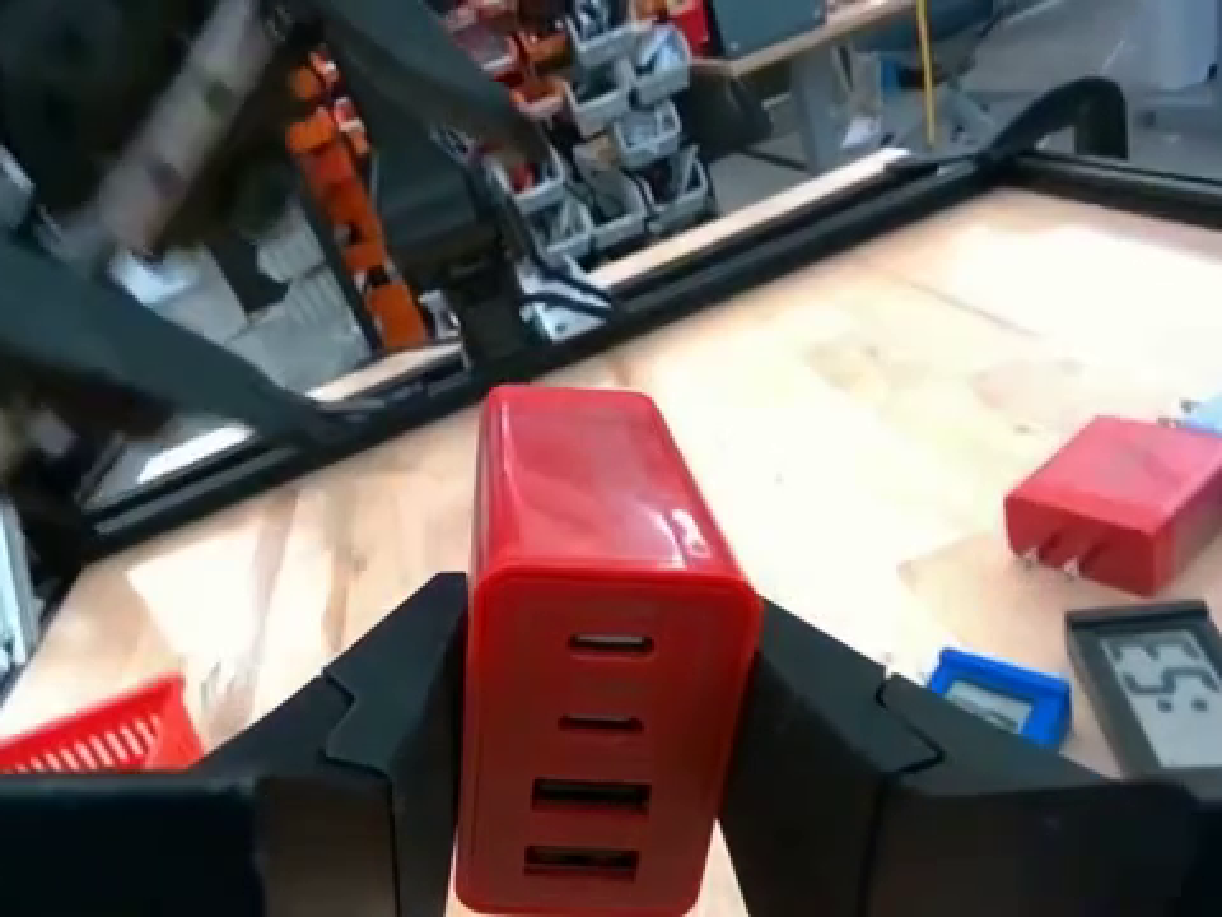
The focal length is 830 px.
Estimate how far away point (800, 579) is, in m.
0.324
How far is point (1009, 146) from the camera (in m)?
0.555
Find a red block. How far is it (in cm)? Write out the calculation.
Position in the image: (617, 602)
Opposite edges: (469, 647), (749, 662)
Apparent span = √((749 - 469)² + (662 - 647)²) = 280 px
Actual span ≈ 2.7 cm
Depth = focal length · actual span / apparent span = 830 · 2.7 / 280 = 8.0 cm
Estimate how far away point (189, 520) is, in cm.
61.1
